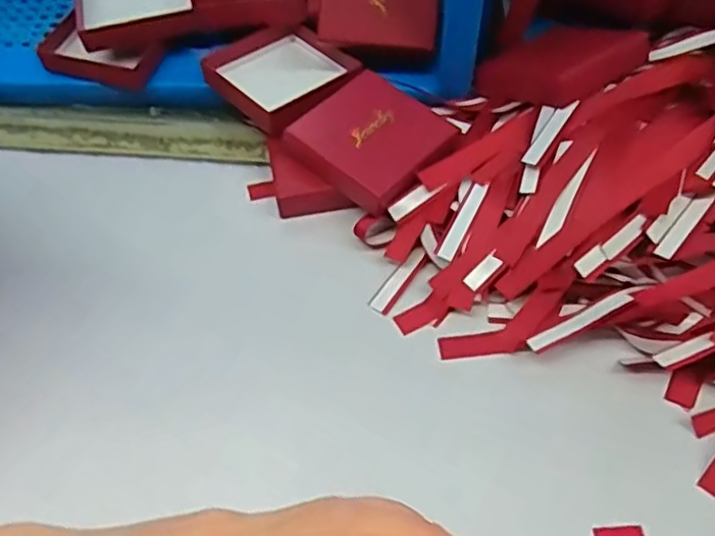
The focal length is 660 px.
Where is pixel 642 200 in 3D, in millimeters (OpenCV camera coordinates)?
(176, -42, 405)

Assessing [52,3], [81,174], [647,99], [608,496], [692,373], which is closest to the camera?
[608,496]

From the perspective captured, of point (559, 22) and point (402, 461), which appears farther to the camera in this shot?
point (559, 22)

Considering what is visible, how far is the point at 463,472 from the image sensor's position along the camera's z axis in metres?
0.386

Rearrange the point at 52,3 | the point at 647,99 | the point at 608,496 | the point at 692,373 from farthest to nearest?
1. the point at 52,3
2. the point at 647,99
3. the point at 692,373
4. the point at 608,496

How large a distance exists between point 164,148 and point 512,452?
13.68 inches

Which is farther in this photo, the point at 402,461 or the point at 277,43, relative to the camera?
the point at 277,43

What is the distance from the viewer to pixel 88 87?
0.551 meters

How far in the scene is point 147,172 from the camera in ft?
1.661

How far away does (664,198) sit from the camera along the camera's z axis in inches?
15.85

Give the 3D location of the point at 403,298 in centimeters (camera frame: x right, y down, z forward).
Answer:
(3.0, 2.0, 43.6)

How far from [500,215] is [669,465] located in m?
0.180

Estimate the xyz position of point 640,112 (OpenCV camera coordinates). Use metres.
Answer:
(0.189, -0.104, 0.439)

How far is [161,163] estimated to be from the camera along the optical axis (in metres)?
0.513

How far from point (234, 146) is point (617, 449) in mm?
351

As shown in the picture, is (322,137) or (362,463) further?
(322,137)

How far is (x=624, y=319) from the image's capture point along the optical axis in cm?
39.5

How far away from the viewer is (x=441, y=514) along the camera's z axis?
0.376 metres

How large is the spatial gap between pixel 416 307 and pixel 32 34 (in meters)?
0.432

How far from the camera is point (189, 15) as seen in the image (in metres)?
0.523

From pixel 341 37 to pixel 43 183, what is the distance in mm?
254

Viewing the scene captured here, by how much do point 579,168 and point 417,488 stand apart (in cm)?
22.6

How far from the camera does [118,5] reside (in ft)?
1.807
